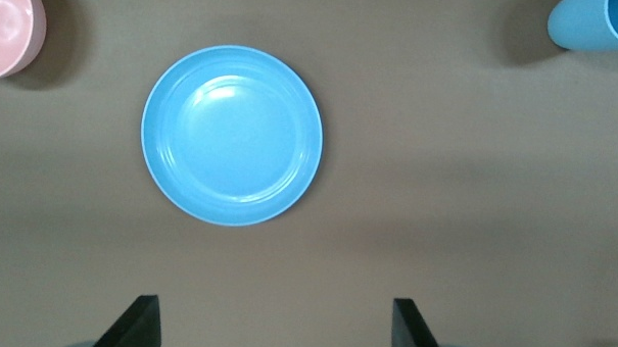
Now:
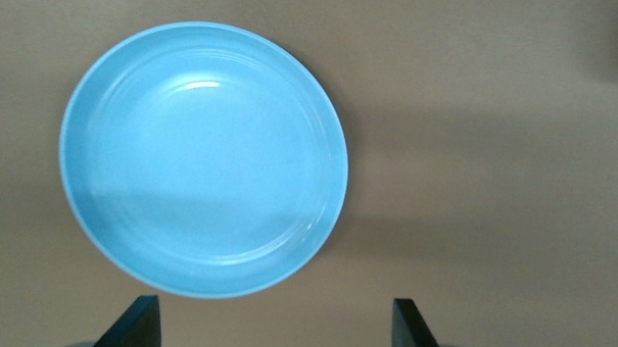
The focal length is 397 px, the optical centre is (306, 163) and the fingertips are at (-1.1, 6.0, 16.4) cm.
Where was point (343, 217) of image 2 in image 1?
[321, 169]
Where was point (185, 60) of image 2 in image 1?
[215, 70]
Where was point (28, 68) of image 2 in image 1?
[119, 82]
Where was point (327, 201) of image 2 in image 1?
[309, 156]
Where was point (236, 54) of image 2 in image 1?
[248, 64]
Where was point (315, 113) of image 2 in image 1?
[301, 102]
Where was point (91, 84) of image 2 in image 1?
[159, 89]
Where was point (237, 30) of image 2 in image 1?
[248, 49]
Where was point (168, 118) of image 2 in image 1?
[205, 109]
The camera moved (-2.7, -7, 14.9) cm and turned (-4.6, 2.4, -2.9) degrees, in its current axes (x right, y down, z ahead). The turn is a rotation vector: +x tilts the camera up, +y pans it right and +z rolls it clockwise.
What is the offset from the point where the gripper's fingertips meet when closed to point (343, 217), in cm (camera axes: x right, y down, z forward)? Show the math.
Match in image 1: (321, 169)
Lens distortion: small
Corrected for the turn = (321, 169) rotated by (4.6, -2.4, 2.9) degrees = (305, 137)
Disparity in y = 137 − 217 = -80 px
Pixels from centre = 137 − 163 = -26 px
Depth = (focal length × move down − pixels from centre × move ahead) ÷ disparity = (397 × (-7) − (-26) × 14.9) ÷ (-80) = (-2779 − (-387.4)) ÷ (-80) = -2391.6 ÷ (-80) = 29.9 cm
Right of the camera = (x − centre x) × depth ÷ focal length = (343 − 306) × 29.9 ÷ 397 = 2.8 cm
Down from the camera = (y − centre y) × depth ÷ focal length = (217 − 163) × 29.9 ÷ 397 = 4.1 cm
From the fingertips = (right, down, depth) − fingertips = (2.8, 4.1, 29.9) − (-1.1, 6.0, 16.4) = (3.9, -1.9, 13.5) cm
Is that point where the fingertips would close? no
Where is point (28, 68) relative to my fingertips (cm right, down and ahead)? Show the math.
Match in image 1: (119, 82)
Lens distortion: small
Corrected for the turn = (119, 82) rotated by (4.6, -2.4, 2.9) degrees = (99, 36)
Disparity in x = 99 − 28 = 71 px
Pixels from centre = 99 − 306 = -207 px
Depth = (focal length × move right − pixels from centre × move ahead) ÷ disparity = (397 × (-2.7) − (-207) × 14.9) ÷ 71 = (-1071.9 − (-3084.3)) ÷ 71 = 2012.4 ÷ 71 = 28.3 cm
Right of the camera ≈ -20.1 cm
Down from the camera ≈ -6.9 cm
From the fingertips = (right, down, depth) − fingertips = (-20.1, -6.9, 28.3) − (-1.1, 6.0, 16.4) = (-19.0, -12.9, 11.9) cm
Is that point where the fingertips would close? no
